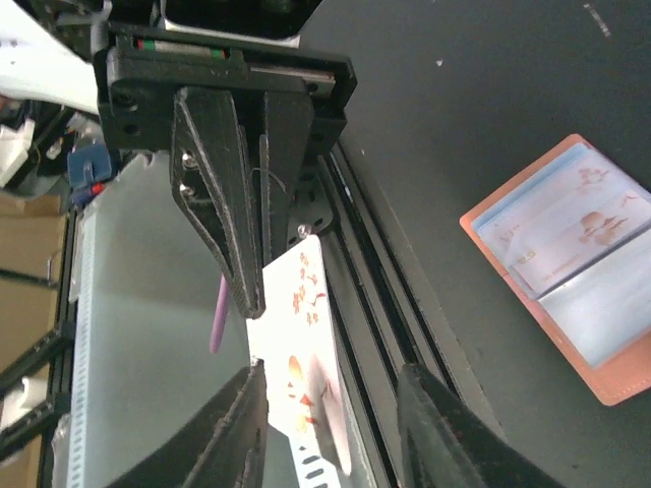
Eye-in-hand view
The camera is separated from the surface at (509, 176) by 314 millimetres.
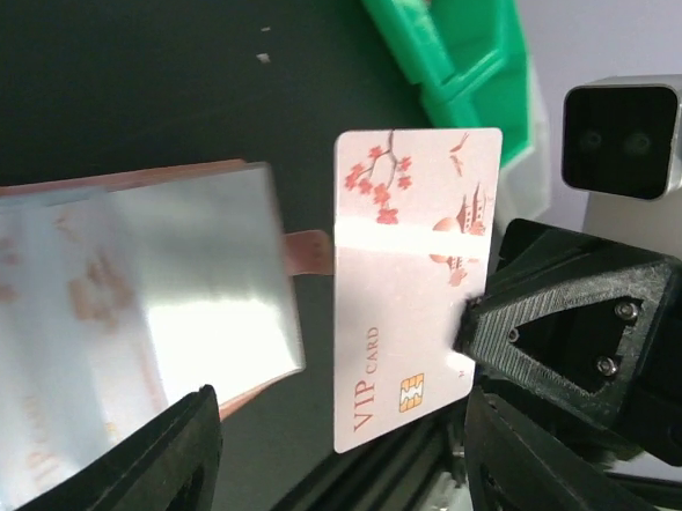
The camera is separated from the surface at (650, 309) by 153 millimetres.
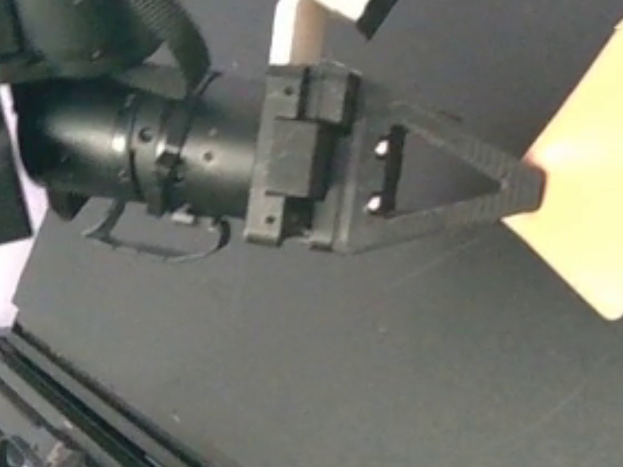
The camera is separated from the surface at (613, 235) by 295 millimetres.
